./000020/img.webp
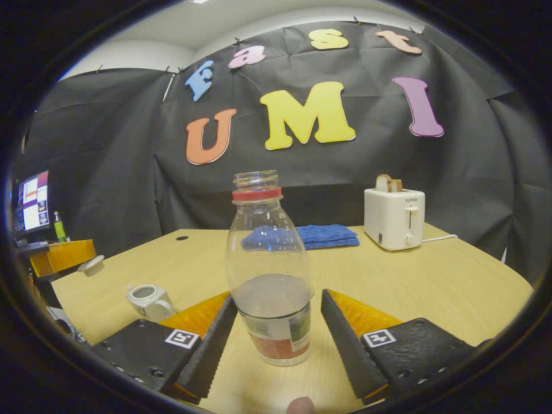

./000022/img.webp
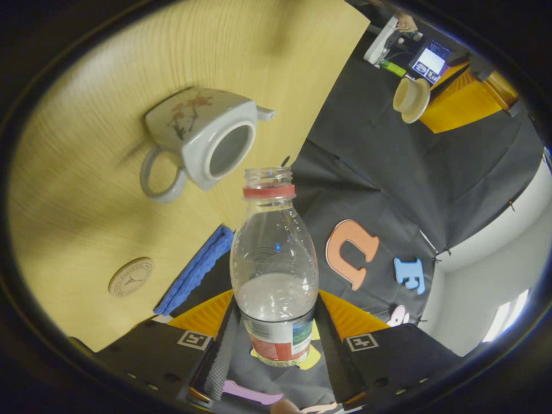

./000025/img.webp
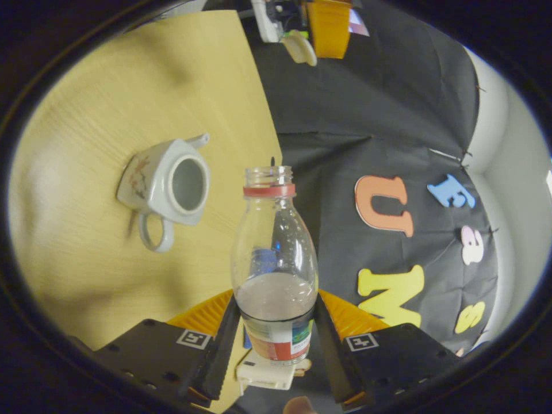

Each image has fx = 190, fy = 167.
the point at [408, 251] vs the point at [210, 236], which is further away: The point at [408, 251]
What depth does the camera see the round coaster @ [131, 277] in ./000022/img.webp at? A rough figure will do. 21 cm
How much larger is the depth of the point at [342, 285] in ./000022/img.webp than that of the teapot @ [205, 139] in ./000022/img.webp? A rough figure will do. 60 cm
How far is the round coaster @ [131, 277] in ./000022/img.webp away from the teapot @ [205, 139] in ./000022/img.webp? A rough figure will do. 28 cm
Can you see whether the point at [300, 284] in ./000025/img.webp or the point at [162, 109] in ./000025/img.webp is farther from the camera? The point at [162, 109] in ./000025/img.webp
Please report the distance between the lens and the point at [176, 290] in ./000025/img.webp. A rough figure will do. 20 cm
